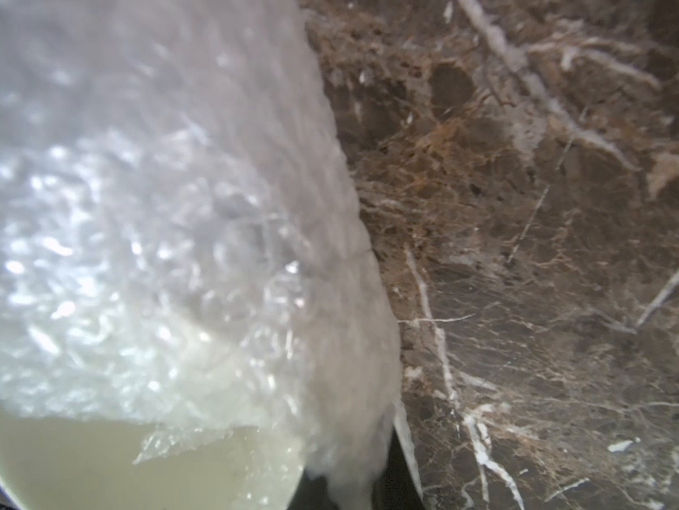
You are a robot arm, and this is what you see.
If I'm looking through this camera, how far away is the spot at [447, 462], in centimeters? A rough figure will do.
The spot at [447, 462] sits about 16 centimeters away.
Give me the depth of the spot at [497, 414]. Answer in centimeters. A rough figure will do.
Its depth is about 14 centimeters.
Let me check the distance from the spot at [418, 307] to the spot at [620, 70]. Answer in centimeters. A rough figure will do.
They're about 11 centimeters apart.
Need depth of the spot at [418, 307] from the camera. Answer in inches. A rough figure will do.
The spot at [418, 307] sits about 5 inches away.
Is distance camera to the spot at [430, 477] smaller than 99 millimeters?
no
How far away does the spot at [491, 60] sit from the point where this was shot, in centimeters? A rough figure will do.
The depth is 10 centimeters.
